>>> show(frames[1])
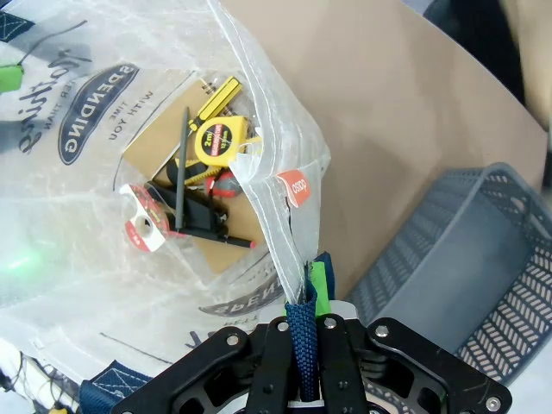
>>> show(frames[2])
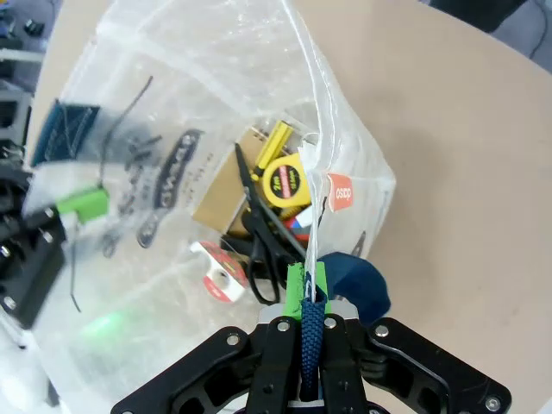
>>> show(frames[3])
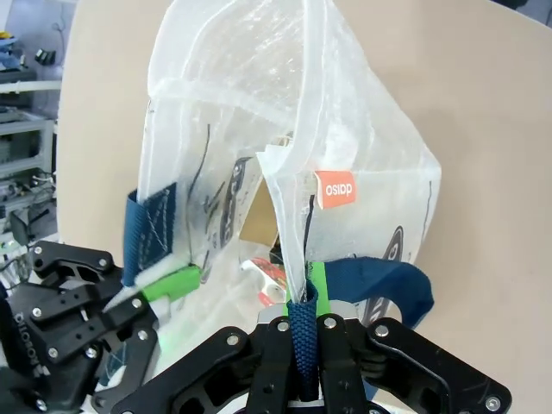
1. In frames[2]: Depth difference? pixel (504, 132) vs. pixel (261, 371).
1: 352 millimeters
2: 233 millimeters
2
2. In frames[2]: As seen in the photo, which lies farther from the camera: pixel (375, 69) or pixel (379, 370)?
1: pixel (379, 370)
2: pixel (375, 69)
2
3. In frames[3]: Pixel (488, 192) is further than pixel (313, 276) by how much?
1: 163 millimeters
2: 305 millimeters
1
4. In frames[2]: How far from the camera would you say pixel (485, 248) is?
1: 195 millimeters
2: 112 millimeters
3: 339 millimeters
3
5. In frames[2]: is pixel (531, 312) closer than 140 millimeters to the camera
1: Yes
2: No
2
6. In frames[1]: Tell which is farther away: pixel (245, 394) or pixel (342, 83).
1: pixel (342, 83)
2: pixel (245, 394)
1
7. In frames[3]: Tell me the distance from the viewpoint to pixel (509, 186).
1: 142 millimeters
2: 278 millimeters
2
